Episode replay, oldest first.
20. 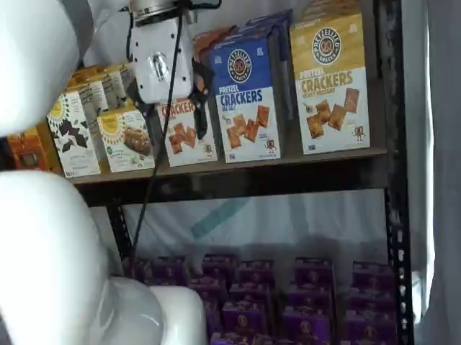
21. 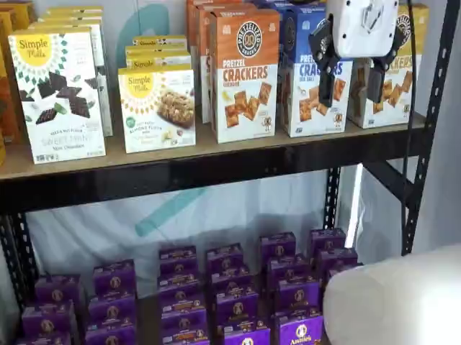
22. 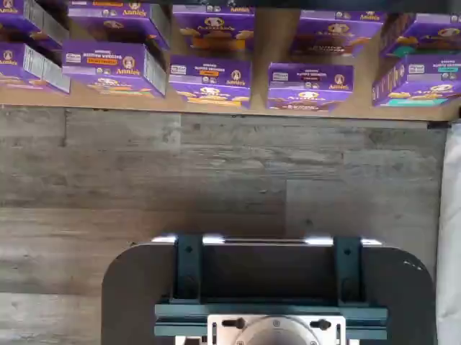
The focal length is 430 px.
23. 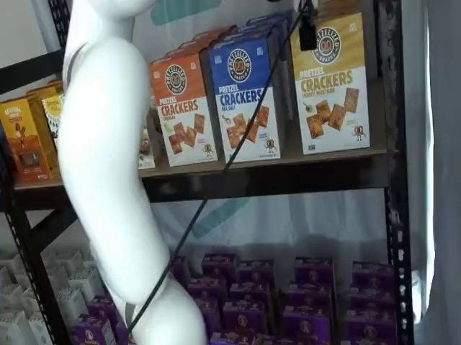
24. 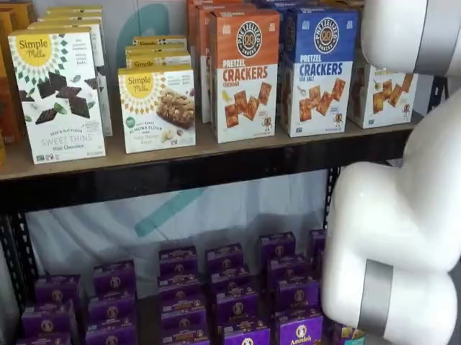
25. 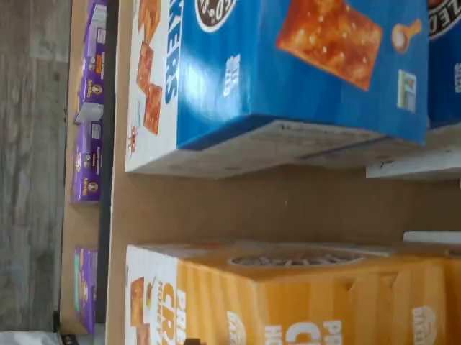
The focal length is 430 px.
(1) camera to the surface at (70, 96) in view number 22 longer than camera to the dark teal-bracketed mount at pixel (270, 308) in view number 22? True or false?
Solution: True
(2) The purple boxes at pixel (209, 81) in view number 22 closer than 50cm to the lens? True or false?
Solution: False
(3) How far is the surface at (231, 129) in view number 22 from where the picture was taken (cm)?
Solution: About 102.8cm.
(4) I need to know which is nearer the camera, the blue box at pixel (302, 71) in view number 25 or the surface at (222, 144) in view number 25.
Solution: Should be the blue box at pixel (302, 71) in view number 25.
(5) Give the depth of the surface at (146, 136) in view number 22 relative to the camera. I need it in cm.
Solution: The camera is 103.7cm from the surface at (146, 136) in view number 22.
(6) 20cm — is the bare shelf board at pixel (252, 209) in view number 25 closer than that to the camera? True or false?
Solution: False
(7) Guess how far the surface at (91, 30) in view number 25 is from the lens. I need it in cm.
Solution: Looks like 78.0cm.
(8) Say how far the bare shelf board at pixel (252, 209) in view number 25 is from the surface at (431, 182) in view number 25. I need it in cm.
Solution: Roughly 21.4cm in a straight line.
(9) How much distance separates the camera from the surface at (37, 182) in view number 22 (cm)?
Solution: The camera is 105.4cm from the surface at (37, 182) in view number 22.
